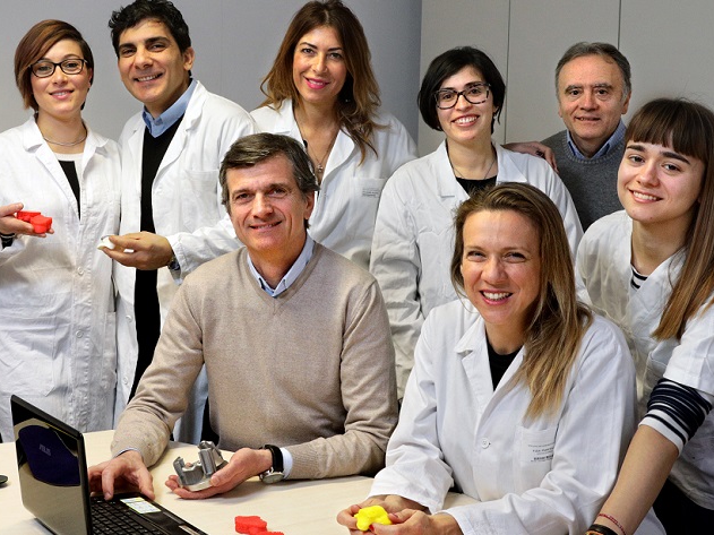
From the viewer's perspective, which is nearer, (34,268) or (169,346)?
(169,346)

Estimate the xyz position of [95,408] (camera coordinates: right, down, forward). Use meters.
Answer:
(-0.82, 0.44, 3.00)

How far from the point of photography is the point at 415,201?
2814mm

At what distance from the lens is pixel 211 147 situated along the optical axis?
114 inches

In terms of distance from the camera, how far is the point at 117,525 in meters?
1.71

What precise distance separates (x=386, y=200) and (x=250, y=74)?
1.94 m

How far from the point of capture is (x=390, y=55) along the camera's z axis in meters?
4.90

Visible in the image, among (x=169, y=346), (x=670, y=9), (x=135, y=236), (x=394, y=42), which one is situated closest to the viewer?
(x=169, y=346)

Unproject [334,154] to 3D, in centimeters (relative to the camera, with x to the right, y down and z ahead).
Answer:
(-7, -35, 294)

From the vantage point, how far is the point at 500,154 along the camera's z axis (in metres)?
2.85

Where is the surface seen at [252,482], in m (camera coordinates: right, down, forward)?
(-0.21, 0.44, 1.98)

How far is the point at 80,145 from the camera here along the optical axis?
9.78 feet

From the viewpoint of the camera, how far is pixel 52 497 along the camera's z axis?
1.67 m

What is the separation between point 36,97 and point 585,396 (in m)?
1.92

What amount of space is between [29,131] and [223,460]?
1.46 m

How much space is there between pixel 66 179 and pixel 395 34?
2.44 metres

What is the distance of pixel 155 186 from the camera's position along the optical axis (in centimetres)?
289

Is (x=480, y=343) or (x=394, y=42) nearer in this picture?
(x=480, y=343)

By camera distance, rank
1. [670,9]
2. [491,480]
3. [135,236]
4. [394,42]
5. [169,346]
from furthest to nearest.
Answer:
[394,42]
[670,9]
[135,236]
[169,346]
[491,480]

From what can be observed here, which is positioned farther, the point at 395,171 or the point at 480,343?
the point at 395,171

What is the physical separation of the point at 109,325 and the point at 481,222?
59.6 inches

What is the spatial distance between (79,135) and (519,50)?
215 centimetres

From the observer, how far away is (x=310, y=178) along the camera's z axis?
233 centimetres
